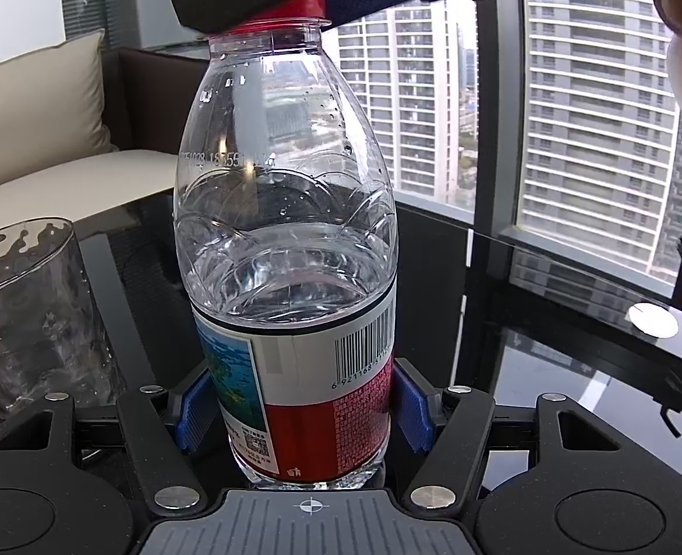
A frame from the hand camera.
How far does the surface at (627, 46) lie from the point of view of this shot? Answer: 0.806 m
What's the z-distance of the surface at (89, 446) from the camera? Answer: 0.091 m
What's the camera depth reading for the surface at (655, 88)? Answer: 0.803 m
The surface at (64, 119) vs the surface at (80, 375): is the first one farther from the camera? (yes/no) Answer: yes
